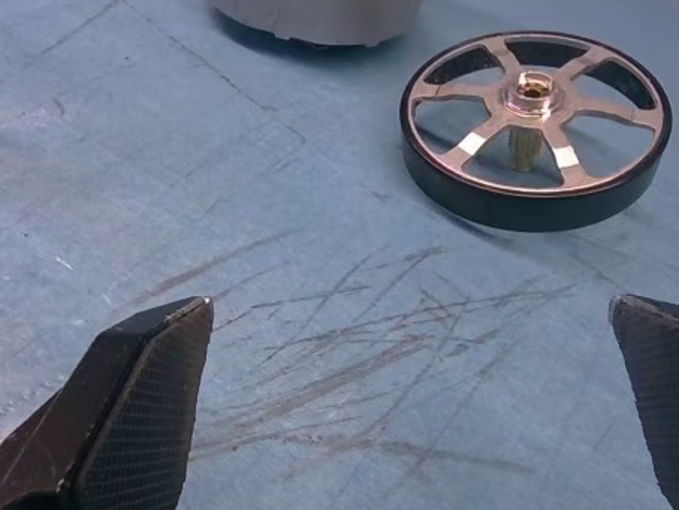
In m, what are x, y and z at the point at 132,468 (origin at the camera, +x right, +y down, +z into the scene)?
(-0.024, 0.025, 0.070)

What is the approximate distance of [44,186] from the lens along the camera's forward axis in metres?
0.170

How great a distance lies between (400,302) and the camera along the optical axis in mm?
161

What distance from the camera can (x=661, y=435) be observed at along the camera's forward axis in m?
0.090

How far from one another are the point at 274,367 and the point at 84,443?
0.270 feet

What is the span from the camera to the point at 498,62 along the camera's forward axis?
0.205m

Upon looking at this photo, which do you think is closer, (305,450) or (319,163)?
(305,450)

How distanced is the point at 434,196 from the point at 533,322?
0.051m

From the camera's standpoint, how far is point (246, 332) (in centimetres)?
14.7

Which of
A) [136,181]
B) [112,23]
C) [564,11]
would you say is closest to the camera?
[136,181]

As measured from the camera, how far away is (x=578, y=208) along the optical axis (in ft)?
0.589

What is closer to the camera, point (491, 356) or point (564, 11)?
point (491, 356)

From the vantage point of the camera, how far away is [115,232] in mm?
163

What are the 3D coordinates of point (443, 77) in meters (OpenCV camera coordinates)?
(0.037, -0.064, 0.210)

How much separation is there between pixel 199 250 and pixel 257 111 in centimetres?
7.0

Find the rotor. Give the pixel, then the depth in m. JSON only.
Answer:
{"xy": [534, 129], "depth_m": 0.182}

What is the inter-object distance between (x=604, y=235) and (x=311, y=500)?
0.429 ft

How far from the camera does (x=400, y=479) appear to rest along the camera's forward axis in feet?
0.422
